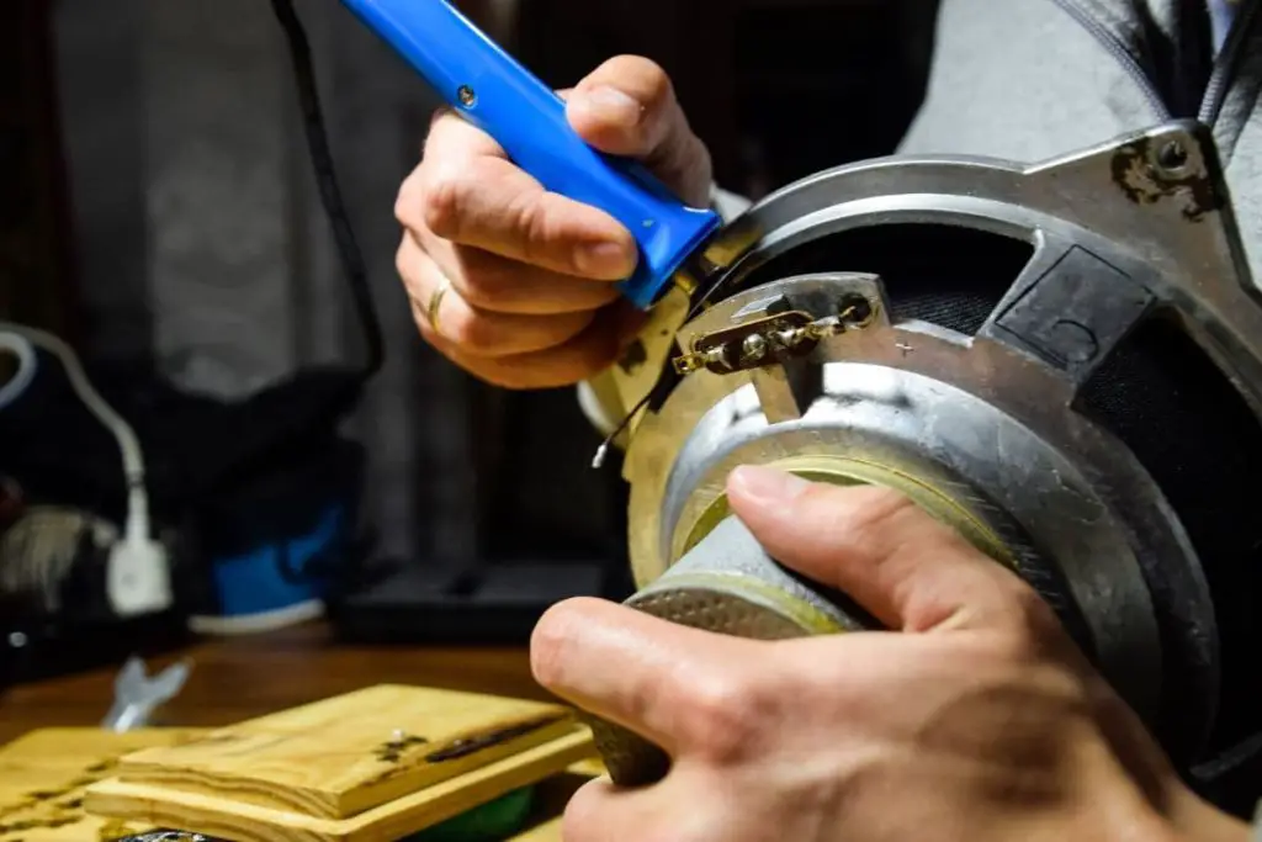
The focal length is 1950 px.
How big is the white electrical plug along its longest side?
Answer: Approx. 0.055 metres.
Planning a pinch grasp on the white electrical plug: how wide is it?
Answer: Approx. 0.026 metres.
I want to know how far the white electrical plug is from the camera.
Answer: Approx. 0.835 metres.
